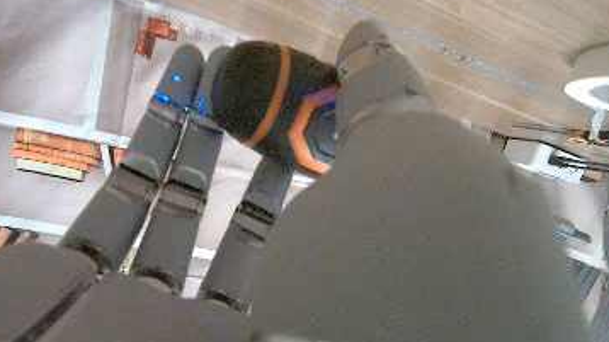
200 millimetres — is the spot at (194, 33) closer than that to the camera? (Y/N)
N
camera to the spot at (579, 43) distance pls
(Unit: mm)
That's 364 millimetres.
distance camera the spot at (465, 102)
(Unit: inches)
I'd say 27.1 inches.
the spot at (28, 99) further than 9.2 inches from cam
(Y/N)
Y
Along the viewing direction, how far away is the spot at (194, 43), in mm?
Close to 599 millimetres.
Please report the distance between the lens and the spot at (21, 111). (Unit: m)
That's 0.519 metres.
